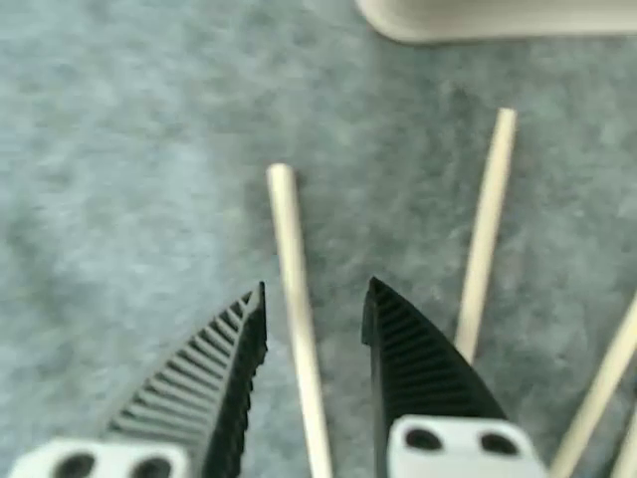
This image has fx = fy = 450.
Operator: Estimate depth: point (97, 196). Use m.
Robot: 0.138 metres.
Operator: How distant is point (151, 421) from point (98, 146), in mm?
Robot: 90 millimetres.
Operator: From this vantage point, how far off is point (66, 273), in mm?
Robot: 140 millimetres.
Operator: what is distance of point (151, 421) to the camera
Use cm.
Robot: 8.1 centimetres.
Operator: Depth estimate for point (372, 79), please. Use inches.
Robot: 5.3 inches.
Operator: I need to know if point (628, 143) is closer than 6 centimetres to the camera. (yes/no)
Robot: No.
